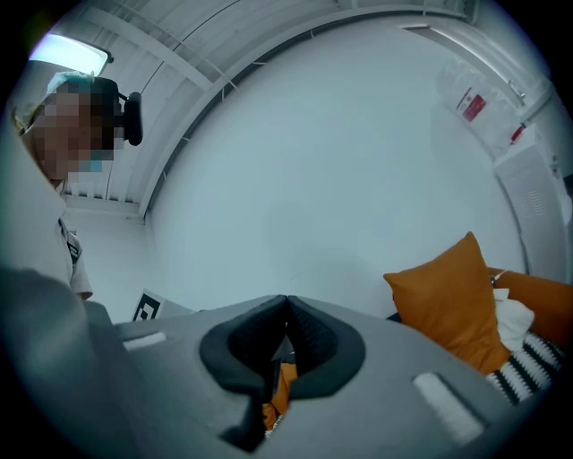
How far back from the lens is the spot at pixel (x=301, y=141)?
Approx. 69.6 cm
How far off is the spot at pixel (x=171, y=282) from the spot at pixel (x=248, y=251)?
Approx. 137.6 cm
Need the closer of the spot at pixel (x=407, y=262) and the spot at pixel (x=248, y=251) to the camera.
The spot at pixel (x=407, y=262)
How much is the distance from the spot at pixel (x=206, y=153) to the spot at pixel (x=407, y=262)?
Approx. 167.0 cm
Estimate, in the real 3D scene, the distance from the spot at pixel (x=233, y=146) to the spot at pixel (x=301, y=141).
Approx. 57.5 cm
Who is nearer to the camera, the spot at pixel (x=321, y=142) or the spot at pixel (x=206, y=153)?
The spot at pixel (x=321, y=142)
